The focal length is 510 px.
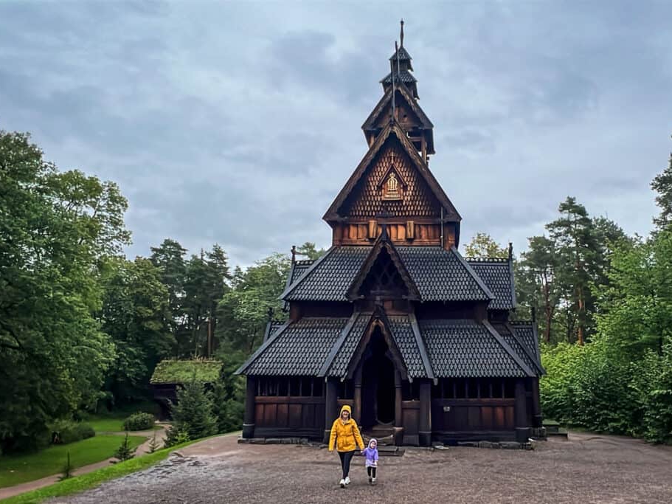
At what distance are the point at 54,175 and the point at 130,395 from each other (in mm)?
29764

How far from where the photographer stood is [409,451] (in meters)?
15.2

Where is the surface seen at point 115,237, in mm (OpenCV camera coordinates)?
(-14979, -1005, 35146)

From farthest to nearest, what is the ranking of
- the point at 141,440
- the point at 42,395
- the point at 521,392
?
the point at 141,440
the point at 42,395
the point at 521,392

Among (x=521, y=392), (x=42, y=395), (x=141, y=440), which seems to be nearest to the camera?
(x=521, y=392)

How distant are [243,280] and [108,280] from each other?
1160 inches

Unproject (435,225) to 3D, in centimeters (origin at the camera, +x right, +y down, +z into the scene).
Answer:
(412, -110, 2101)

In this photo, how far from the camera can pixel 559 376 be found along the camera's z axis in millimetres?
28019

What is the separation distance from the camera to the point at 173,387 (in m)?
40.8

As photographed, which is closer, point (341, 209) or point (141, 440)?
point (341, 209)

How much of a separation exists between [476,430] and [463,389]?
1.34 meters

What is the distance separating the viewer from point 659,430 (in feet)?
58.5

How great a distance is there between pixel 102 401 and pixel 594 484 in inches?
1751

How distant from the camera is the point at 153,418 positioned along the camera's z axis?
3858 cm

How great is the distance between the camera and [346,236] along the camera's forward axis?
21.4 m

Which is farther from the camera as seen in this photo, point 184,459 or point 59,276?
point 59,276

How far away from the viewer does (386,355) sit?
16931mm

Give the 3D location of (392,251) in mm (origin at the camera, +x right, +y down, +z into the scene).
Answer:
(1992, -27, 18049)

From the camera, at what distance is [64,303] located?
19.3 m

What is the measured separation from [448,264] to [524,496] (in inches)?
444

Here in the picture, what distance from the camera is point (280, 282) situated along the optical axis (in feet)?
165

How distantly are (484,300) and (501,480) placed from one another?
8.03 meters
